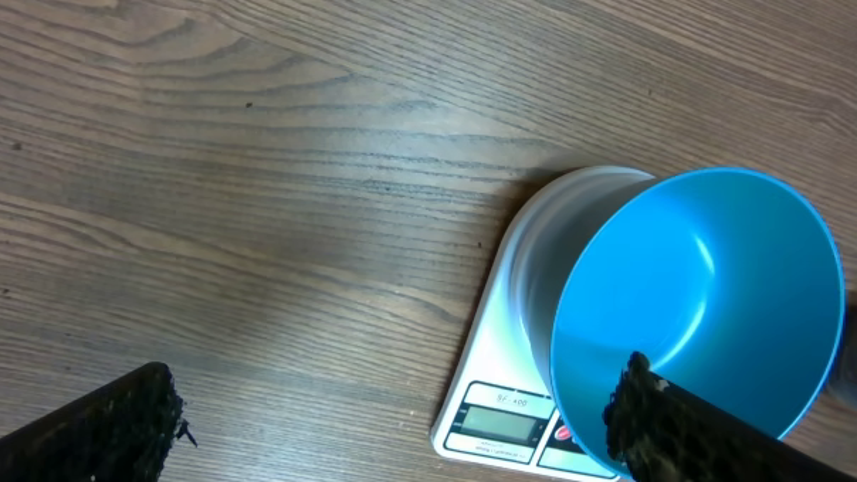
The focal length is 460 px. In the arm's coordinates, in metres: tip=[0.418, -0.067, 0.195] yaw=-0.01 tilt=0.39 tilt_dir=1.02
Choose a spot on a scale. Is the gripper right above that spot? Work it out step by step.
Scale: pixel (498, 427)
Going straight down, the gripper lands at: (335, 243)
Error right in the image ≈ 0.108 m
Error up in the image ≈ -0.126 m
Image right, in the arm's axes = (cos(yaw), sin(yaw)) = (cos(-0.01), sin(-0.01)) = (1.000, -0.010)
Image up, in the arm's axes = (-sin(yaw), cos(yaw)) = (0.010, 1.000)
Move = error right × image right + error up × image up = 0.108 × (1.000, -0.010) + (-0.126) × (0.010, 1.000) = (0.107, -0.127) m
Goal = tip + move = (0.418, -0.067) + (0.107, -0.127) = (0.525, -0.194) m
Length of the move = √(0.107² + (-0.127)²) = 0.166 m
Lined up (within 0.02 m)? 0.166 ≥ 0.02, so no
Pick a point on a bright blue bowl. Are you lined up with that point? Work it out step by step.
Bright blue bowl: pixel (704, 288)
Going straight down, the gripper lands at: (335, 243)
Error right in the image ≈ 0.231 m
Error up in the image ≈ -0.026 m
Image right, in the arm's axes = (cos(yaw), sin(yaw)) = (cos(-0.01), sin(-0.01)) = (1.000, -0.010)
Image up, in the arm's axes = (-sin(yaw), cos(yaw)) = (0.010, 1.000)
Move = error right × image right + error up × image up = 0.231 × (1.000, -0.010) + (-0.026) × (0.010, 1.000) = (0.231, -0.028) m
Goal = tip + move = (0.418, -0.067) + (0.231, -0.028) = (0.649, -0.095) m
Length of the move = √(0.231² + (-0.028)²) = 0.233 m
Lined up (within 0.02 m)? 0.233 ≥ 0.02, so no
